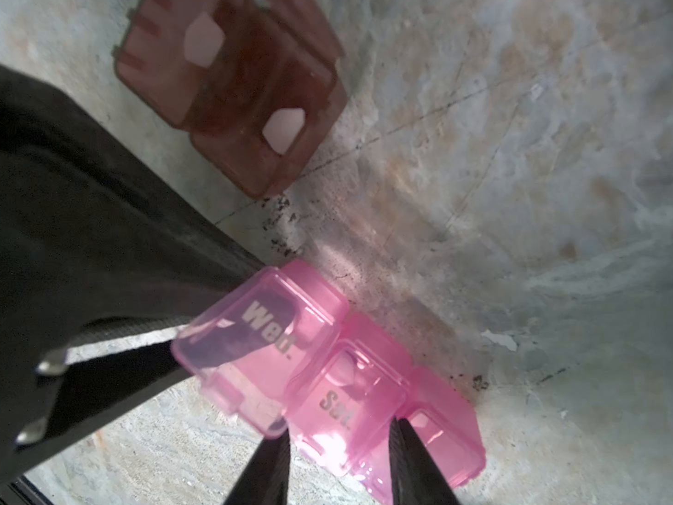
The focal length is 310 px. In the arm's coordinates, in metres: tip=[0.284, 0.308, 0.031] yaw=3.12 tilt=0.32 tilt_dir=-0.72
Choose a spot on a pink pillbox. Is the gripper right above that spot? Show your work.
Pink pillbox: at (361, 369)
Spot straight below the gripper: (349, 379)
Offset right in the picture ≈ 0.009 m
Offset up in the picture ≈ 0.020 m
Picture right, in the arm's axes = (cos(yaw), sin(yaw)) = (cos(3.12), sin(3.12)) = (-1.000, 0.022)
Picture up, in the arm's axes = (-sin(yaw), cos(yaw)) = (-0.022, -1.000)
Move = offset right * picture right + offset up * picture up = 0.009 * (-1.000, 0.022) + 0.020 * (-0.022, -1.000) = (-0.009, -0.020) m
Goal = tip + move = (0.284, 0.308) + (-0.009, -0.020) = (0.275, 0.288) m
Distance to move = sqrt((-0.009)^2 + (-0.020)^2) = 0.022 m
Lined up (within 0.02 m)? 0.022 >= 0.02, so no
